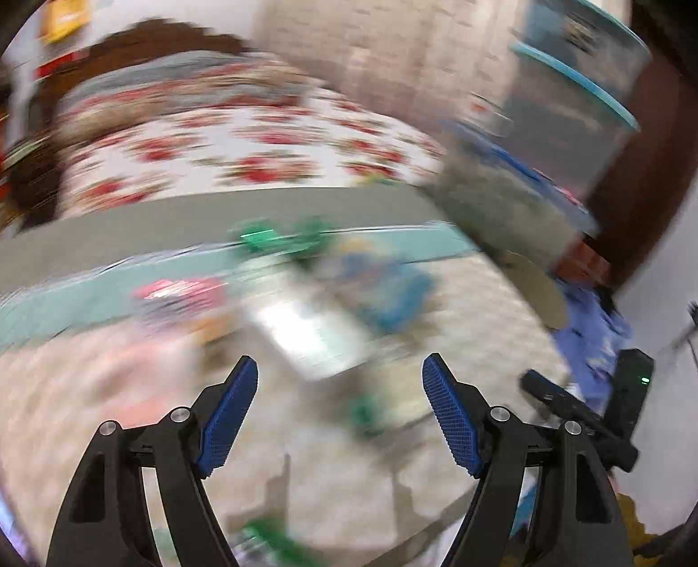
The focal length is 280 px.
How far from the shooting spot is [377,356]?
0.627ft

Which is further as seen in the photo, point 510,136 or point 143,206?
point 510,136

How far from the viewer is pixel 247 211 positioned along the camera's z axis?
0.379 metres

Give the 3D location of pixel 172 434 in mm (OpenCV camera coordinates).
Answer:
(-50, 43, 58)

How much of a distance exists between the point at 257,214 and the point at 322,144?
0.593m

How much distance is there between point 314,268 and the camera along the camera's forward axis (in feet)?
0.822

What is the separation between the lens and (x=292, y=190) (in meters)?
0.460

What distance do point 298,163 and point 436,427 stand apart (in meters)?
0.692

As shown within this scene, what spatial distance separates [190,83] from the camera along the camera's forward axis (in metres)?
0.999

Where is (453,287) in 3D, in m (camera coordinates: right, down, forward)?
(0.151, 0.005, 0.381)

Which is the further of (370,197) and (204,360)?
(370,197)

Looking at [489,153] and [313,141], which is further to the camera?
[313,141]

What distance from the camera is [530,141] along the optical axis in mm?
508

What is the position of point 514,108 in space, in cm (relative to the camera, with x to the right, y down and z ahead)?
(41.2, -43.6, 49.0)

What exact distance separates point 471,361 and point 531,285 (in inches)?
16.37

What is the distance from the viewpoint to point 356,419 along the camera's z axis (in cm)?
21.1

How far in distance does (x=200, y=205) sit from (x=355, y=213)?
0.828 feet

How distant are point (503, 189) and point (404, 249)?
1.195 feet

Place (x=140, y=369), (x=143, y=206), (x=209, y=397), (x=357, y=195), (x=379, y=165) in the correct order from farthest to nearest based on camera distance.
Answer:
1. (x=379, y=165)
2. (x=357, y=195)
3. (x=143, y=206)
4. (x=140, y=369)
5. (x=209, y=397)

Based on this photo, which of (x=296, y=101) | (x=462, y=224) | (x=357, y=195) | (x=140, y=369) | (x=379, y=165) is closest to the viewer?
(x=140, y=369)

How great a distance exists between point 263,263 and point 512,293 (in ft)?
1.323

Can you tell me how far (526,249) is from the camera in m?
0.583

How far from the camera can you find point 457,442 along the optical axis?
7.5cm
